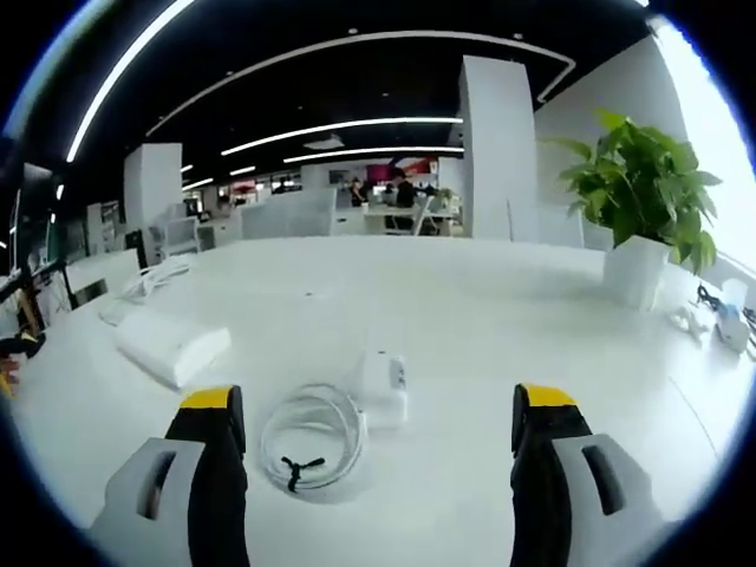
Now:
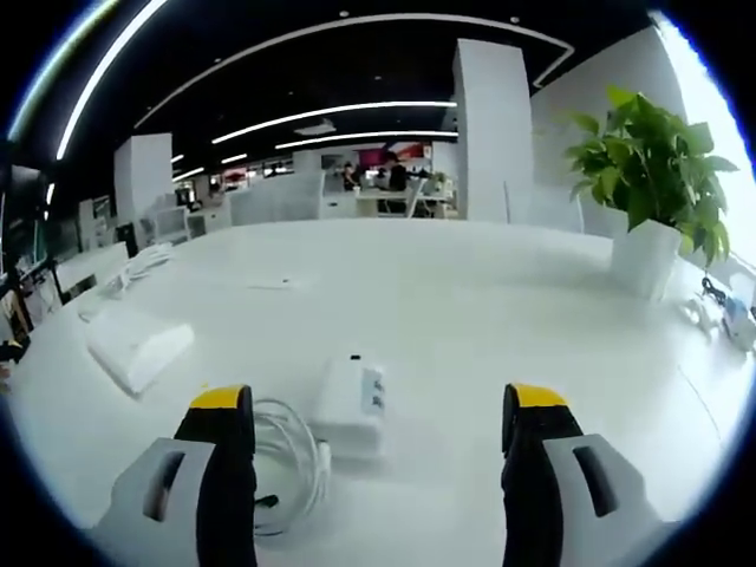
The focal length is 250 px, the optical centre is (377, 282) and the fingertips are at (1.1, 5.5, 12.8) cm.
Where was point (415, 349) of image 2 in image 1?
[428, 349]
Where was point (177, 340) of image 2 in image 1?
[219, 342]
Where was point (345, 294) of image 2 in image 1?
[365, 304]
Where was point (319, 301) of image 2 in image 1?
[342, 310]
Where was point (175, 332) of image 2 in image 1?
[216, 334]
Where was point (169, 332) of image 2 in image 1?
[210, 334]
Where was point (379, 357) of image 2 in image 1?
[401, 352]
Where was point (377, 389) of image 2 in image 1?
[401, 373]
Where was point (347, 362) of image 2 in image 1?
[376, 355]
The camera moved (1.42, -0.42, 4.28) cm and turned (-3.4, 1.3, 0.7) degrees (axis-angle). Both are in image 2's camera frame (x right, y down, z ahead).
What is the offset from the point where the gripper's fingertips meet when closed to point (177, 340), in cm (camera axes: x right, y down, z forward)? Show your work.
Same point in image 1: (219, 342)
Lens distortion: too large to triangulate
Depth by eye ≈ 17.6 cm
Right of the camera ≈ -18.9 cm
Down from the camera ≈ 5.5 cm
From the fingertips = (right, down, depth) - fingertips = (-18.9, 5.5, 17.6) - (1.1, 5.5, 12.8) = (-20.0, 0.0, 4.8) cm
Between the fingers? no
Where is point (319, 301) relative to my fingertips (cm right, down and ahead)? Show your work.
Same point in image 1: (342, 310)
Lens distortion: small
With the camera's turn undone = (342, 310) rotated by (3.4, -1.3, -0.7) degrees = (337, 296)
Parallax in x = 337 - 319 = 18 px
Pixels from centre = 337 - 377 = -40 px
Depth = (focal length · move right - pixels from centre · move ahead) / parallax = (250 · 1.42 - (-40) · 4.28) / 18 = (355 - (-171.2)) / 18 = 526.2 / 18 = 29.2 cm
Right of the camera = (x - centre x) · depth / focal length = (319 - 377) · 29.2 / 250 = -6.8 cm
Down from the camera = (y - centre y) · depth / focal length = (301 - 282) · 29.2 / 250 = 2.2 cm
From the fingertips = (right, down, depth) - fingertips = (-6.8, 2.2, 29.2) - (1.1, 5.5, 12.8) = (-7.9, -3.3, 16.4) cm
Between the fingers? no
